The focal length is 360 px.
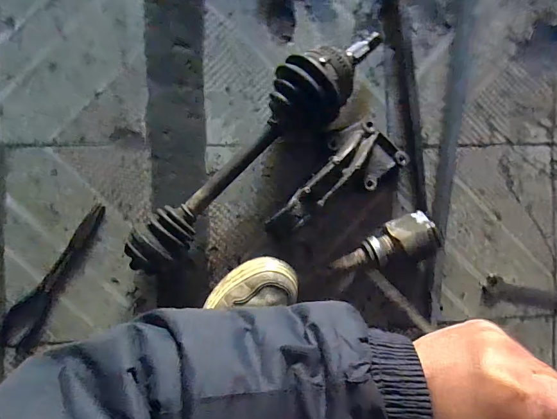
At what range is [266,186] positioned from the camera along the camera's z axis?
0.572m

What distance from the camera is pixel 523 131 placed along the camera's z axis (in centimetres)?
62.9

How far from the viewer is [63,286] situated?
0.540m

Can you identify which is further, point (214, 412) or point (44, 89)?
point (44, 89)

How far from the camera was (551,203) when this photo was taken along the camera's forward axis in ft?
2.084

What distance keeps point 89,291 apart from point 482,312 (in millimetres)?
646

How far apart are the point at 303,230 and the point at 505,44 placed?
49.3cm

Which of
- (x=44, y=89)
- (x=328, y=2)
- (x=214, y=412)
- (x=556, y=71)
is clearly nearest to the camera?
(x=214, y=412)

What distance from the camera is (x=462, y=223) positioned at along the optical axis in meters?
0.610

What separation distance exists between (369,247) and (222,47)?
1.273 ft

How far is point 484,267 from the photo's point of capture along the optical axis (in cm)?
61.9

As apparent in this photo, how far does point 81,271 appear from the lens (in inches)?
21.39

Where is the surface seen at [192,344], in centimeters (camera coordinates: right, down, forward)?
(-5.2, 8.2, 21.8)

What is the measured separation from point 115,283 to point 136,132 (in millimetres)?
234

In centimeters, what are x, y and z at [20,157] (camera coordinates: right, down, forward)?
(-37.9, -7.6, 52.6)

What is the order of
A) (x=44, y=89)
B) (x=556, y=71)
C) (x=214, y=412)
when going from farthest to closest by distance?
(x=556, y=71), (x=44, y=89), (x=214, y=412)

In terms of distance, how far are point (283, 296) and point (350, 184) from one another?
216mm

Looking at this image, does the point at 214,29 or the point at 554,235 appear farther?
the point at 554,235

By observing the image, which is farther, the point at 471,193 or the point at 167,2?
the point at 471,193

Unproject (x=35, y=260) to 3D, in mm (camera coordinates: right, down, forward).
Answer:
(-361, 76, 532)

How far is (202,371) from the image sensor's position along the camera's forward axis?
0.669 ft

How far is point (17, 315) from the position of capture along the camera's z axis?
536mm

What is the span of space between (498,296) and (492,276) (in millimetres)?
37
